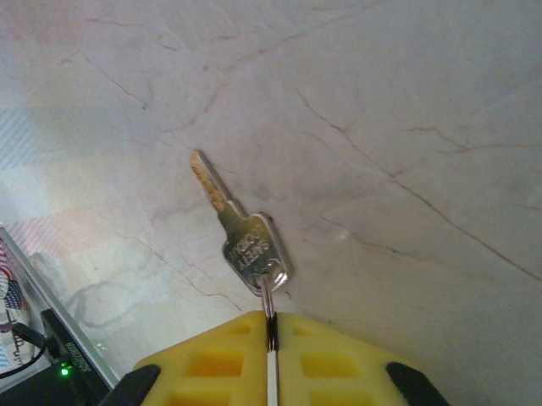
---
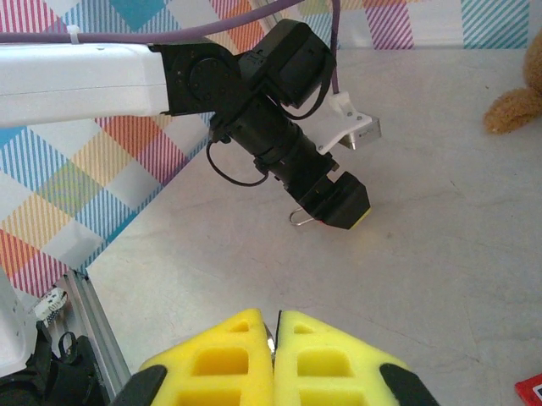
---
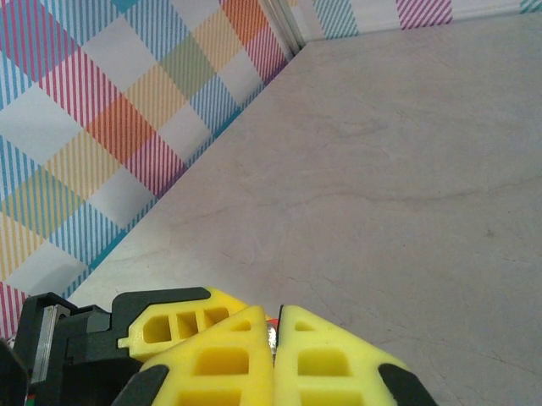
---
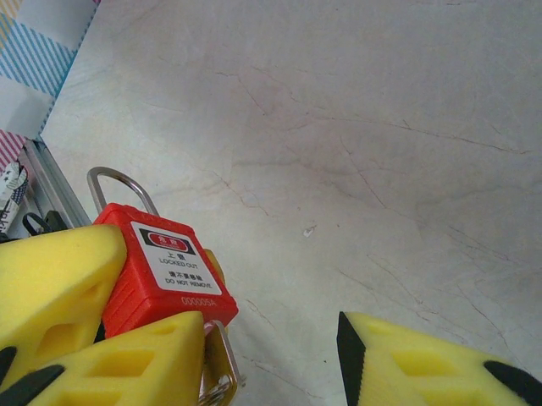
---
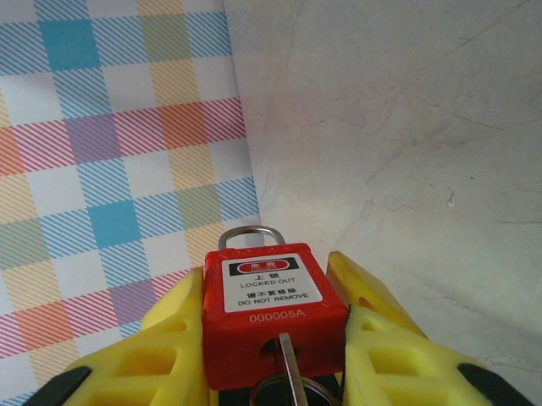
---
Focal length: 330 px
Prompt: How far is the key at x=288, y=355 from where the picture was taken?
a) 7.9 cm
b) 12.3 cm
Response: a

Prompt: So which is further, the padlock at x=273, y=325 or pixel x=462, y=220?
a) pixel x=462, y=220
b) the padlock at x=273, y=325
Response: a

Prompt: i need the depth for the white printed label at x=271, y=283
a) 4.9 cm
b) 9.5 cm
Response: b

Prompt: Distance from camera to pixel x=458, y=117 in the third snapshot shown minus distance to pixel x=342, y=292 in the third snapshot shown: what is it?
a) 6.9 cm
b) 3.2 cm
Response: a

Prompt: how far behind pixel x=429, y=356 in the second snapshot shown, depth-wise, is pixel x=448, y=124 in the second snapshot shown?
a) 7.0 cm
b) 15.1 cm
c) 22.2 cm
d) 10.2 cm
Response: b

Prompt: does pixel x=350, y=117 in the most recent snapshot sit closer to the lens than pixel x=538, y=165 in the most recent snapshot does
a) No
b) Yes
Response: a

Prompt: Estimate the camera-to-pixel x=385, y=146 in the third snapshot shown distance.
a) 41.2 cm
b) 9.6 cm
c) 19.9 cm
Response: a

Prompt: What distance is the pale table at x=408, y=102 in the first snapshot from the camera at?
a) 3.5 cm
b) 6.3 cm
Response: b

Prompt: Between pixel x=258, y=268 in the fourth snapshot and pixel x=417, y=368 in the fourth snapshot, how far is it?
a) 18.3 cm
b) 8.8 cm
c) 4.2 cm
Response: a

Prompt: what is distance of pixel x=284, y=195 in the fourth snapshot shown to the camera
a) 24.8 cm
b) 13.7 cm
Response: a

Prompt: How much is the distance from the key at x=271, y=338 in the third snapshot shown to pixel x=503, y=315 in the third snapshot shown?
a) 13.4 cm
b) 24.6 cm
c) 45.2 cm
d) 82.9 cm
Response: b

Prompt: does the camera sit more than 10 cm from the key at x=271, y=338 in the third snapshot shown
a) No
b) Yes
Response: a

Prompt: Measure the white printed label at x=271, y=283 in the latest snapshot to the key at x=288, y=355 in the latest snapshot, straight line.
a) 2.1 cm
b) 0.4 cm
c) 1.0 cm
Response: a

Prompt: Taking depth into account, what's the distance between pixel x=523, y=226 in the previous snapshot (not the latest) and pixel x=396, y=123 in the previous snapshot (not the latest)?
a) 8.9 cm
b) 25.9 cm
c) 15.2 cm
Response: a

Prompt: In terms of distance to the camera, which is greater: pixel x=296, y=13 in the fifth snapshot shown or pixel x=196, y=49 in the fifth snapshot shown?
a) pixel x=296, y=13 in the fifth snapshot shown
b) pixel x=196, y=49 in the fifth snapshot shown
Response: b

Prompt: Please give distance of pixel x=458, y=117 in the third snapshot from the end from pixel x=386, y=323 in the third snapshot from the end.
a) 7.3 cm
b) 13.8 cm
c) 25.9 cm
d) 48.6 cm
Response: c

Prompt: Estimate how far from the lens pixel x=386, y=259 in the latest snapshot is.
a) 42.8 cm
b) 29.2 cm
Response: b

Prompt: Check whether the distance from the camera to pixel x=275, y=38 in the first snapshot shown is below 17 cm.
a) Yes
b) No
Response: a

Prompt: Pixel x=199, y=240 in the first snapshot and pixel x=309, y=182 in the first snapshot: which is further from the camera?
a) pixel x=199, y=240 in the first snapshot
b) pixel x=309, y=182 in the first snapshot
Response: a

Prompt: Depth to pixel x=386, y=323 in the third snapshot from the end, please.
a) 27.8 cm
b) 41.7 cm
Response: a

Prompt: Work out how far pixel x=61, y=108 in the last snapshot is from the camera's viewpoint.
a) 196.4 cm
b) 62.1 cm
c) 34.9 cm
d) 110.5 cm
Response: b

